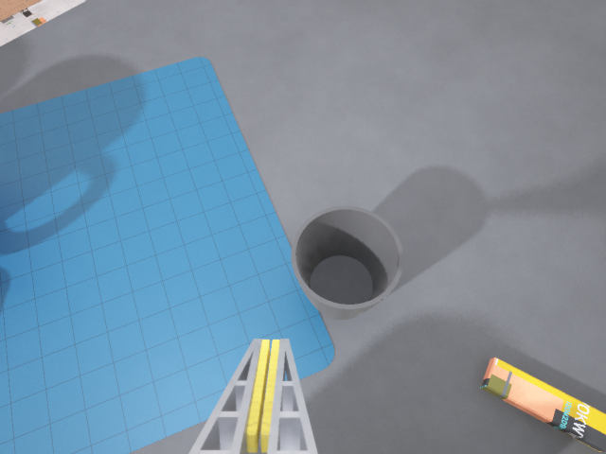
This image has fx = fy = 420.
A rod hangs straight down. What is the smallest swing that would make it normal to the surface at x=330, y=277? 0°
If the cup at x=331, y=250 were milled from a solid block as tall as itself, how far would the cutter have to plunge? 4.1 cm
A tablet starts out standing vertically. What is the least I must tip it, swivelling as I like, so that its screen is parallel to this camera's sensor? 63°
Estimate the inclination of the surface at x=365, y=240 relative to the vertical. 9°
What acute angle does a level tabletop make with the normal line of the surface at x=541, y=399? 90°
